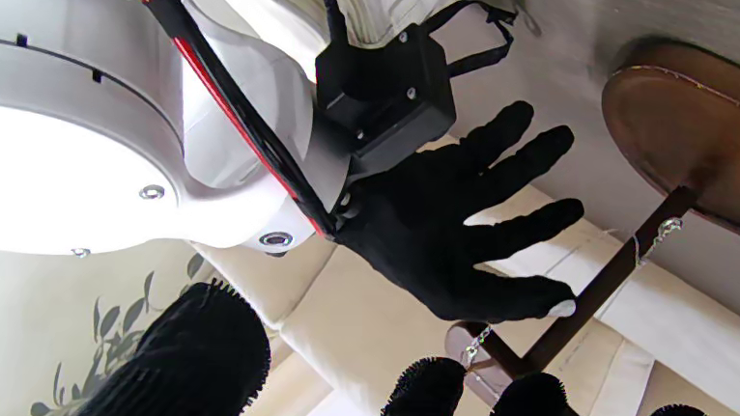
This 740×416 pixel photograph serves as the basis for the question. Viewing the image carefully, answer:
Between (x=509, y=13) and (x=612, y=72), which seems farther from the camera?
(x=509, y=13)

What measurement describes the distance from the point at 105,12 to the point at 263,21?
6.95 inches

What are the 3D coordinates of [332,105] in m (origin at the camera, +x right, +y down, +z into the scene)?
(-0.012, -0.036, 0.201)

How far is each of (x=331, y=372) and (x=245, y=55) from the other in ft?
1.351

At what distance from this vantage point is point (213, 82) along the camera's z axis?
15.7cm

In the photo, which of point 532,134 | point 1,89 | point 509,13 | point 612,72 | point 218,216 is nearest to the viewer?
point 1,89

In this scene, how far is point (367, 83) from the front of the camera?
0.657 feet

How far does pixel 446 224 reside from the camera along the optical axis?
266mm

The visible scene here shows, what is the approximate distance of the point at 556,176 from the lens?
0.507m

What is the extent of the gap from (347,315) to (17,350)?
0.487m

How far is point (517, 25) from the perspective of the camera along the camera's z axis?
353 mm

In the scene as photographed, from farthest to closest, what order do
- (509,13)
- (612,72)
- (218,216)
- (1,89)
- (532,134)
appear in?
1. (532,134)
2. (509,13)
3. (612,72)
4. (218,216)
5. (1,89)

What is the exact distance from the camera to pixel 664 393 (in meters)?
0.397

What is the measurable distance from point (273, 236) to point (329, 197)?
2.9 centimetres

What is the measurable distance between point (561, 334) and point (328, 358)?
1.029 feet

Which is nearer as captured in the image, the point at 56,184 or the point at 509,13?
the point at 56,184

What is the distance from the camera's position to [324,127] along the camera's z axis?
0.677 feet

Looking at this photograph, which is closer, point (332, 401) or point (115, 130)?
point (115, 130)

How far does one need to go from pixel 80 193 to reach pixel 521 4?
267mm

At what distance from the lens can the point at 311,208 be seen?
0.666 feet

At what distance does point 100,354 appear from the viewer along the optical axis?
713mm

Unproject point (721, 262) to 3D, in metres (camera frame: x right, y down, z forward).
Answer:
(0.268, 0.040, 0.369)

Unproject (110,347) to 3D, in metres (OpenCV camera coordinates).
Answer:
(-0.330, 0.183, 0.712)
